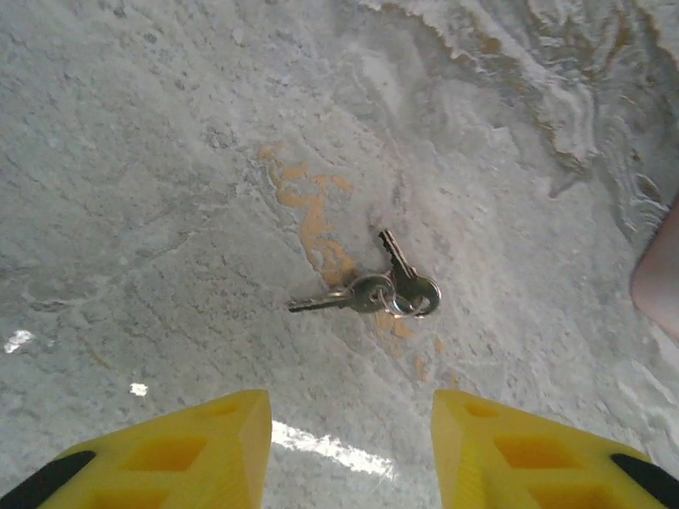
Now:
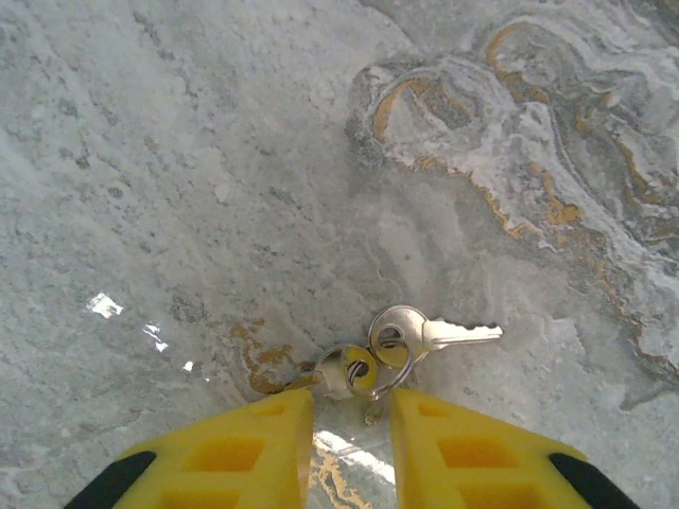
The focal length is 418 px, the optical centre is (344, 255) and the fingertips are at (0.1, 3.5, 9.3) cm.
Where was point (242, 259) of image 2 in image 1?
[260, 91]
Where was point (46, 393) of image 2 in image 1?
[103, 225]
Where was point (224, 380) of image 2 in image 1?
[256, 197]
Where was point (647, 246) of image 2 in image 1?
[548, 68]
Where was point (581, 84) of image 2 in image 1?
out of view
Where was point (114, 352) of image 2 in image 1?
[160, 181]
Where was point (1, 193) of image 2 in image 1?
[49, 41]
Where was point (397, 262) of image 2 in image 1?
[378, 88]
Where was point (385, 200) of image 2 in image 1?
[363, 39]
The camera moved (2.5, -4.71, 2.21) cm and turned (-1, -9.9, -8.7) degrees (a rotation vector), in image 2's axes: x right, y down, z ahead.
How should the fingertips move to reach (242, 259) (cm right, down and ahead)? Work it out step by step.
Same point in image 1: (260, 91)
Lens distortion: small
With the camera's turn undone = (260, 91) rotated by (1, 9.9, 8.7) degrees = (359, 80)
Shift in y = 80 - 259 = -179 px
Pixels from centre = 80 - 255 = -175 px
Depth = (focal length * move down - pixels from centre * move ahead) / shift = (418 * (-4.71) - (-175) * 2.21) / (-179) = (-1968.78 - (-386.75)) / (-179) = -1582.03 / (-179) = 8.8 cm
Right of the camera = (x - centre x) * depth / focal length = (242 - 344) * 8.8 / 418 = -2.1 cm
Down from the camera = (y - centre y) * depth / focal length = (259 - 255) * 8.8 / 418 = 0.1 cm
Offset = (right, down, depth) - fingertips = (-2.1, 0.1, 8.8) - (0.1, 3.5, 9.3) = (-2.2, -3.4, -0.5) cm
Between the fingers? no
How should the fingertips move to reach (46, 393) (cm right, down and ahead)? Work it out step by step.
Same point in image 1: (103, 225)
Lens distortion: small
With the camera's turn undone = (103, 225) rotated by (1, 9.9, 8.7) degrees = (198, 192)
Shift in y = 192 - 393 = -201 px
Pixels from centre = 192 - 255 = -63 px
Depth = (focal length * move down - pixels from centre * move ahead) / shift = (418 * (-4.71) - (-63) * 2.21) / (-201) = (-1968.78 - (-139.23)) / (-201) = -1829.55 / (-201) = 9.1 cm
Right of the camera = (x - centre x) * depth / focal length = (46 - 344) * 9.1 / 418 = -6.5 cm
Down from the camera = (y - centre y) * depth / focal length = (393 - 255) * 9.1 / 418 = 3.0 cm
Offset = (right, down, depth) - fingertips = (-6.5, 3.0, 9.1) - (0.1, 3.5, 9.3) = (-6.6, -0.5, -0.2) cm
Between the fingers? no
